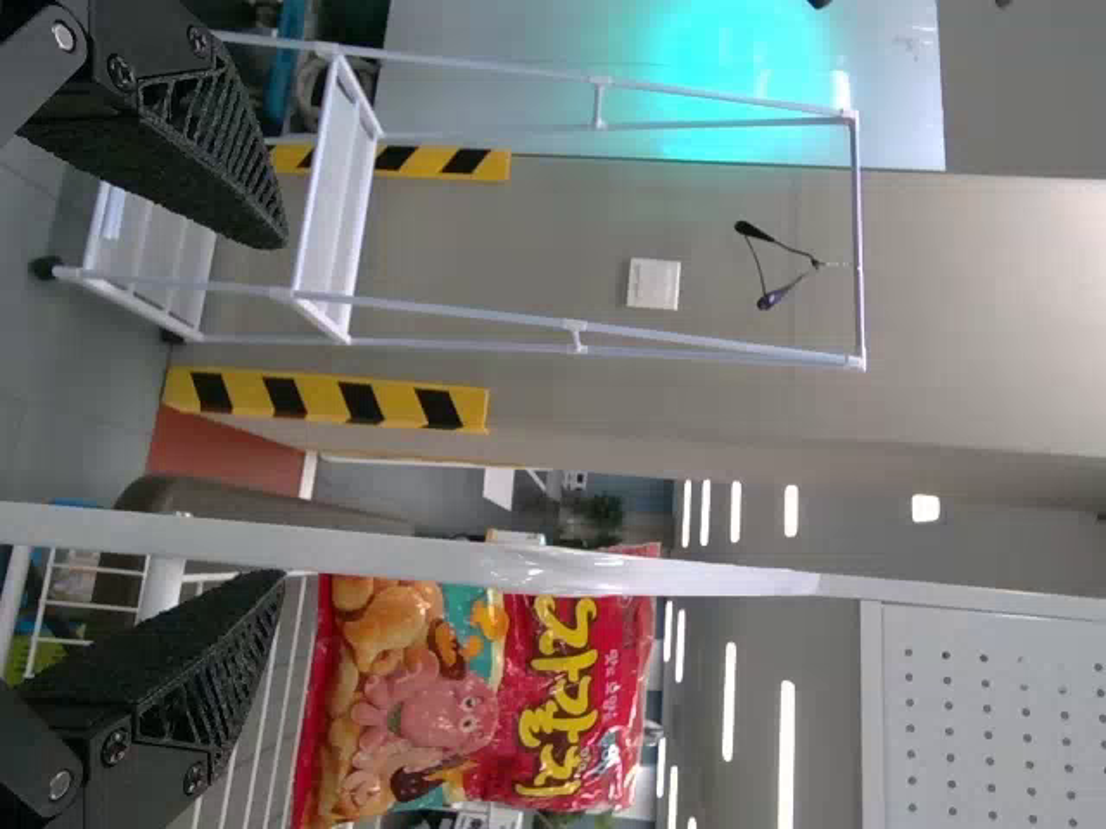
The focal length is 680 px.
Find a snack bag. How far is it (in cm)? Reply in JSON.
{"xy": [451, 691], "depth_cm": 37.8}
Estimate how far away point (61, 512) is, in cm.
24.4
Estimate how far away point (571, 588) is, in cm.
24.5
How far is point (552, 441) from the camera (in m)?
1.699
